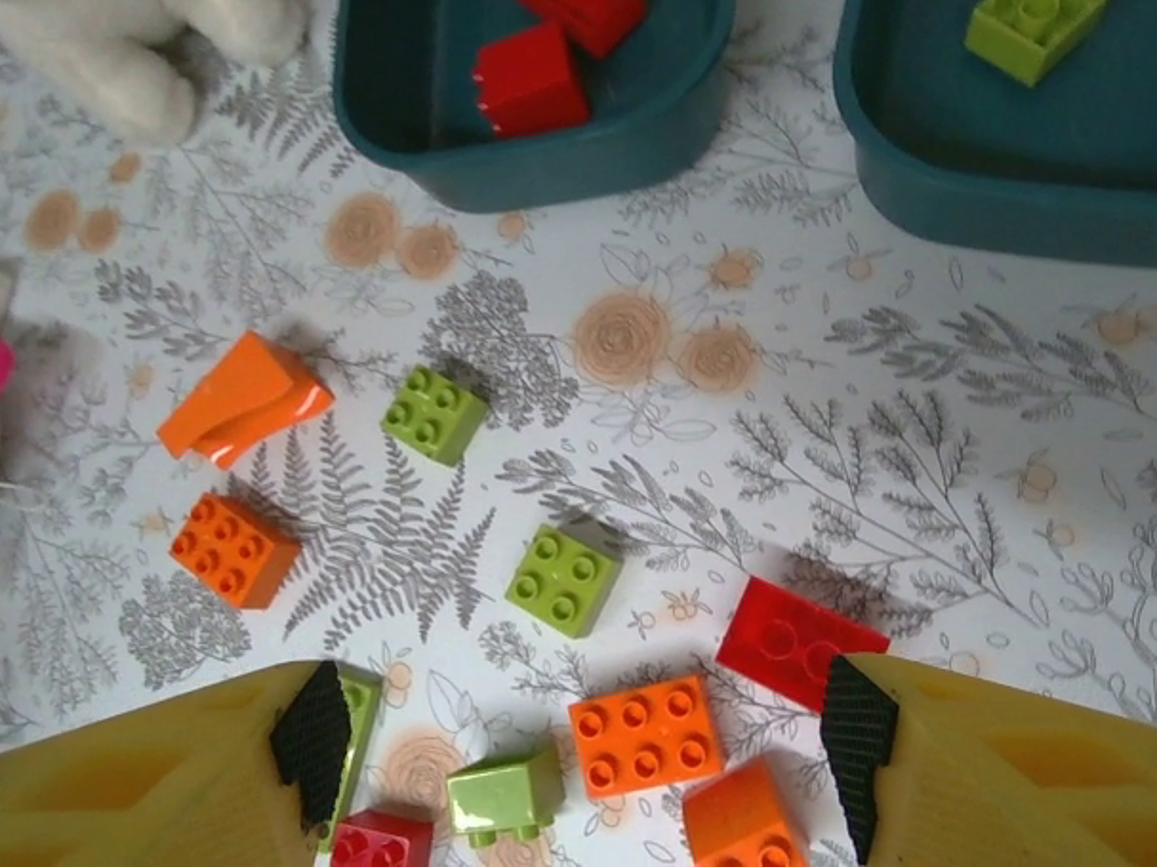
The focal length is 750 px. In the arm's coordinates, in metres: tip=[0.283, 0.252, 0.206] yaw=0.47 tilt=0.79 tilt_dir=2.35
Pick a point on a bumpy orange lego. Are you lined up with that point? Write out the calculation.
Bumpy orange lego: at (641, 738)
Where the gripper would land if it went straight down: (730, 658)
Error right in the picture ≈ -0.032 m
Error up in the picture ≈ -0.026 m
Picture right, in the arm's axes = (cos(yaw), sin(yaw)) = (cos(0.47), sin(0.47)) = (0.892, 0.453)
Picture up, in the arm's axes = (-sin(yaw), cos(yaw)) = (-0.453, 0.892)
Move = error right · picture right + error up · picture up = -0.032 · (0.892, 0.453) + (-0.026) · (-0.453, 0.892) = (-0.017, -0.038) m
New position = tip + move = (0.283, 0.252) + (-0.017, -0.038) = (0.266, 0.214) m
Distance to move = √((-0.017)² + (-0.038)²) = 0.042 m
Lined up (within 0.02 m)? 0.042 ≥ 0.02, so no
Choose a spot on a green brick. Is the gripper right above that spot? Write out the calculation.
Green brick: at (433, 414)
Where the gripper would land if it went straight down: (730, 658)
Error right in the picture ≈ -0.113 m
Error up in the picture ≈ 0.096 m
Picture right, in the arm's axes = (cos(yaw), sin(yaw)) = (cos(0.47), sin(0.47)) = (0.892, 0.453)
Picture up, in the arm's axes = (-sin(yaw), cos(yaw)) = (-0.453, 0.892)
Move = error right · picture right + error up · picture up = -0.113 · (0.892, 0.453) + 0.096 · (-0.453, 0.892) = (-0.144, 0.034) m
New position = tip + move = (0.283, 0.252) + (-0.144, 0.034) = (0.139, 0.286) m
Distance to move = √((-0.144)² + 0.034²) = 0.148 m
Lined up (within 0.02 m)? 0.148 ≥ 0.02, so no
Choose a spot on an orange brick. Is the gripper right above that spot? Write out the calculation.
Orange brick: at (738, 827)
Where the gripper would land if it went straight down: (730, 658)
Error right in the picture ≈ 0.000 m
Error up in the picture ≈ -0.051 m
Picture right, in the arm's axes = (cos(yaw), sin(yaw)) = (cos(0.47), sin(0.47)) = (0.892, 0.453)
Picture up, in the arm's axes = (-sin(yaw), cos(yaw)) = (-0.453, 0.892)
Move = error right · picture right + error up · picture up = 0.000 · (0.892, 0.453) + (-0.051) · (-0.453, 0.892) = (0.023, -0.045) m
New position = tip + move = (0.283, 0.252) + (0.023, -0.045) = (0.306, 0.207) m
Distance to move = √(0.023² + (-0.045)²) = 0.051 m
Lined up (within 0.02 m)? 0.051 ≥ 0.02, so no
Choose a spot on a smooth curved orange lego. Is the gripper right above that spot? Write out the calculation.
Smooth curved orange lego: at (260, 389)
Where the gripper would land if it went straight down: (730, 658)
Error right in the picture ≈ -0.189 m
Error up in the picture ≈ 0.111 m
Picture right, in the arm's axes = (cos(yaw), sin(yaw)) = (cos(0.47), sin(0.47)) = (0.892, 0.453)
Picture up, in the arm's axes = (-sin(yaw), cos(yaw)) = (-0.453, 0.892)
Move = error right · picture right + error up · picture up = -0.189 · (0.892, 0.453) + 0.111 · (-0.453, 0.892) = (-0.219, 0.013) m
New position = tip + move = (0.283, 0.252) + (-0.219, 0.013) = (0.064, 0.265) m
Distance to move = √((-0.219)² + 0.013²) = 0.219 m
Lined up (within 0.02 m)? 0.219 ≥ 0.02, so no
